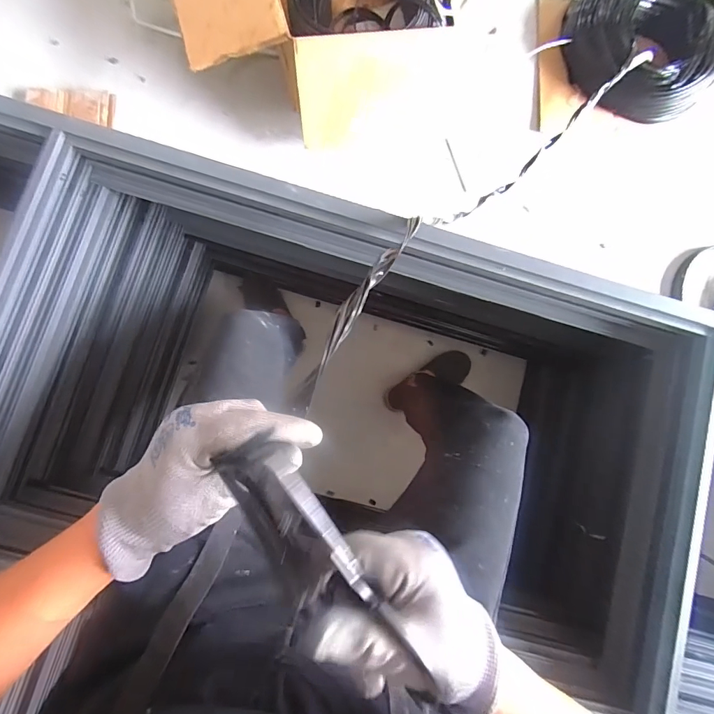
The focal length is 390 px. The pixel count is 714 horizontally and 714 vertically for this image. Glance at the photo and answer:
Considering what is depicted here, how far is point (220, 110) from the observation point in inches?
43.83

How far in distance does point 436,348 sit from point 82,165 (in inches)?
35.27

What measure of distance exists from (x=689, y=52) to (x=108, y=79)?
5.598 ft

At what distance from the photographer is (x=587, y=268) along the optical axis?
119.6 cm

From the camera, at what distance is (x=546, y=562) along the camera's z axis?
2.973 feet

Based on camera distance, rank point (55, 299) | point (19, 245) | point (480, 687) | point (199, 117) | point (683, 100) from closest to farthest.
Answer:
point (480, 687), point (19, 245), point (55, 299), point (199, 117), point (683, 100)

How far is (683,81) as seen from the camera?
1188 mm

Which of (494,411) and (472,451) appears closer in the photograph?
(472,451)

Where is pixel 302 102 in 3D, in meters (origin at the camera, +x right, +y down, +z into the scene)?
(-0.139, -0.647, 0.982)

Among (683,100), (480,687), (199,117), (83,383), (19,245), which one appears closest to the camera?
(480,687)

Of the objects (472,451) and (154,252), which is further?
(154,252)

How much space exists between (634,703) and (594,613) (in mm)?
167

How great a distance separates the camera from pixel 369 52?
1.05 meters

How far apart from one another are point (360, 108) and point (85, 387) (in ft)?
3.24

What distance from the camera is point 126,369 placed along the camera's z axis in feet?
2.43

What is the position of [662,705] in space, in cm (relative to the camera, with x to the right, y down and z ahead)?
(40.6, 46.3, 54.5)

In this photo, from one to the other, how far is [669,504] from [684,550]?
6.1 cm

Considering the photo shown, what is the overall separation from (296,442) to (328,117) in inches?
41.66

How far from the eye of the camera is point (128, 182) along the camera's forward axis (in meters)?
0.62

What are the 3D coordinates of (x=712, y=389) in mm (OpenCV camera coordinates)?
(514, 47, 587)

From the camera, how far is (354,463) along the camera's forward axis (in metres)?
1.05

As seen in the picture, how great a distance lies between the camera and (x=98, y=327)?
0.65 metres

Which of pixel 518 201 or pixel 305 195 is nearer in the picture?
pixel 305 195
